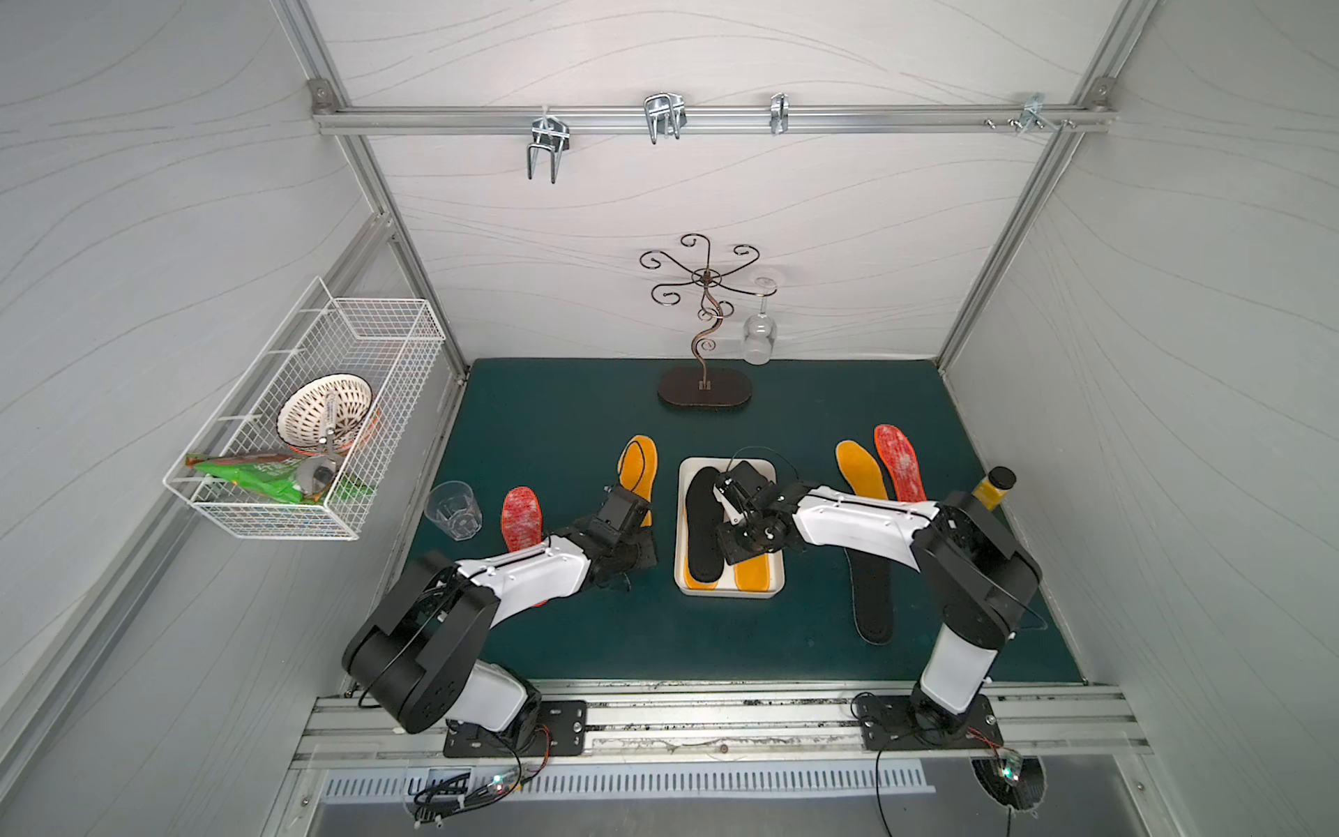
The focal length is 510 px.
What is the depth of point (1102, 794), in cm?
71.1
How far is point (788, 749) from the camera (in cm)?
74.3
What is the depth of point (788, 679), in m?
0.81
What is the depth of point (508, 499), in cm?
99.1
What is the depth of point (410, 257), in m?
1.01
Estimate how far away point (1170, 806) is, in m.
0.70
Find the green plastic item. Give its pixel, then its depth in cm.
(280, 476), 56.2 cm
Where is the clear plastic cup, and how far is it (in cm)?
(452, 505), 95.7 cm
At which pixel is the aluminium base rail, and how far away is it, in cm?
(826, 724), 76.9 cm
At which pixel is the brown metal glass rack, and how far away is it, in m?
(683, 388), 1.176 m
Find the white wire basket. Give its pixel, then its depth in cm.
(304, 441), 65.6 cm
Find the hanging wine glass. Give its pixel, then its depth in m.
(760, 333), 0.996 m
